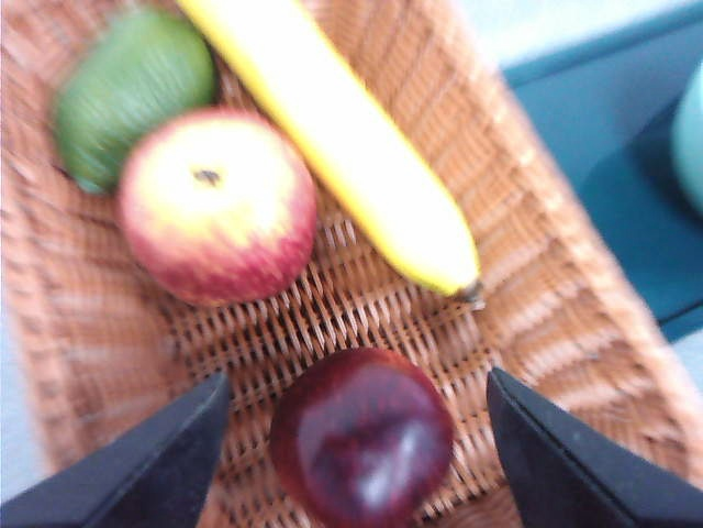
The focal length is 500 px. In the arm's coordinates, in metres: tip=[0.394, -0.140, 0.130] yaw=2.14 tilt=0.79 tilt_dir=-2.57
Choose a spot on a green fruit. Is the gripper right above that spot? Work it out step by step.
Green fruit: at (134, 91)
Going straight down, the gripper lands at: (364, 405)
Offset right in the image ≈ -0.088 m
Offset up in the image ≈ 0.120 m
Image right, in the arm's axes = (cos(yaw), sin(yaw)) = (cos(2.14), sin(2.14)) = (-0.539, 0.842)
Image up, in the arm's axes = (-sin(yaw), cos(yaw)) = (-0.842, -0.539)
Move = offset right × image right + offset up × image up = -0.088 × (-0.539, 0.842) + 0.120 × (-0.842, -0.539) = (-0.054, -0.139) m
Goal = tip + move = (0.394, -0.140) + (-0.054, -0.139) = (0.340, -0.279) m
Distance to move = √((-0.054)² + (-0.139)²) = 0.149 m
Lined up (within 0.02 m)? 0.149 ≥ 0.02, so no
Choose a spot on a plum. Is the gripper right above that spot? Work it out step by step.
Plum: at (363, 433)
Going straight down, the gripper lands at: (364, 405)
Offset right in the image ≈ 0.000 m
Offset up in the image ≈ -0.008 m
Image right, in the arm's axes = (cos(yaw), sin(yaw)) = (cos(2.14), sin(2.14)) = (-0.539, 0.842)
Image up, in the arm's axes = (-sin(yaw), cos(yaw)) = (-0.842, -0.539)
Move = offset right × image right + offset up × image up = 0.000 × (-0.539, 0.842) + (-0.008) × (-0.842, -0.539) = (0.007, 0.004) m
Goal = tip + move = (0.394, -0.140) + (0.007, 0.004) = (0.401, -0.136) m
Distance to move = √(0.007² + 0.004²) = 0.008 m
Lined up (within 0.02 m)? 0.008 < 0.02, so yes
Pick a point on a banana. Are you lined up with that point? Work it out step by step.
Banana: at (335, 136)
Going straight down, the gripper lands at: (364, 405)
Offset right in the image ≈ -0.010 m
Offset up in the image ≈ 0.107 m
Image right, in the arm's axes = (cos(yaw), sin(yaw)) = (cos(2.14), sin(2.14)) = (-0.539, 0.842)
Image up, in the arm's axes = (-sin(yaw), cos(yaw)) = (-0.842, -0.539)
Move = offset right × image right + offset up × image up = -0.010 × (-0.539, 0.842) + 0.107 × (-0.842, -0.539) = (-0.085, -0.066) m
Goal = tip + move = (0.394, -0.140) + (-0.085, -0.066) = (0.309, -0.206) m
Distance to move = √((-0.085)² + (-0.066)²) = 0.108 m
Lined up (within 0.02 m)? 0.108 ≥ 0.02, so no
